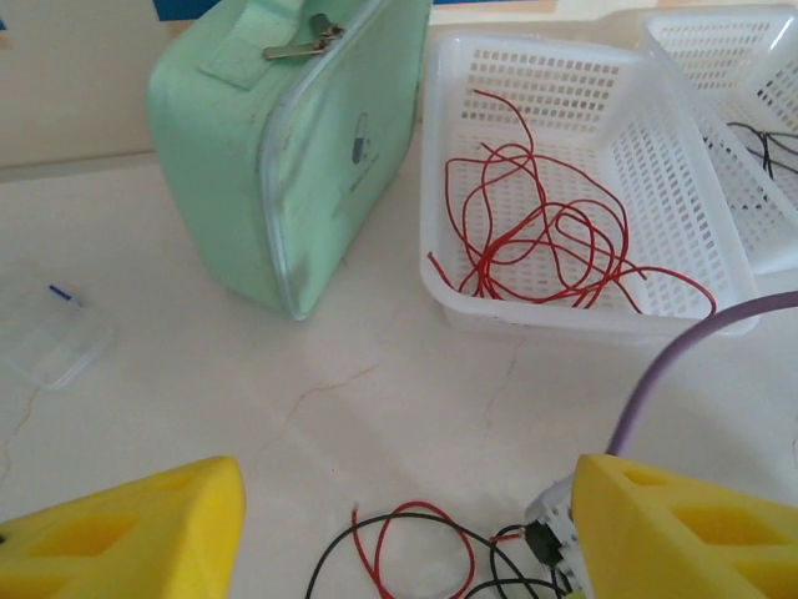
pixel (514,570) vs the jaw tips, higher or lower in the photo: lower
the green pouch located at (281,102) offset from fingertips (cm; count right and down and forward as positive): -6.7, -5.3, 21.2
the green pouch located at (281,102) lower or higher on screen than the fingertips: higher
